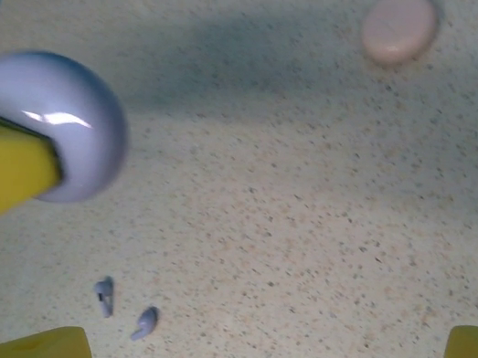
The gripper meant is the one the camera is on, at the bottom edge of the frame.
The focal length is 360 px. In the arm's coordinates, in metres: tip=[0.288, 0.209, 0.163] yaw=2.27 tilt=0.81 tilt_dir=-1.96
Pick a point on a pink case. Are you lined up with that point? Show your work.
Pink case: at (398, 26)
Spot straight below the gripper: (371, 315)
Error right in the picture ≈ 0.036 m
Error up in the picture ≈ 0.184 m
Picture right, in the arm's axes = (cos(yaw), sin(yaw)) = (cos(2.27), sin(2.27)) = (-0.644, 0.765)
Picture up, in the arm's axes = (-sin(yaw), cos(yaw)) = (-0.765, -0.644)
Move = error right * picture right + error up * picture up = 0.036 * (-0.644, 0.765) + 0.184 * (-0.765, -0.644) = (-0.164, -0.091) m
Target = tip + move = (0.288, 0.209) + (-0.164, -0.091) = (0.124, 0.118) m
Length of the move = sqrt((-0.164)^2 + (-0.091)^2) = 0.188 m
Lined up (within 0.02 m)? 0.188 >= 0.02, so no
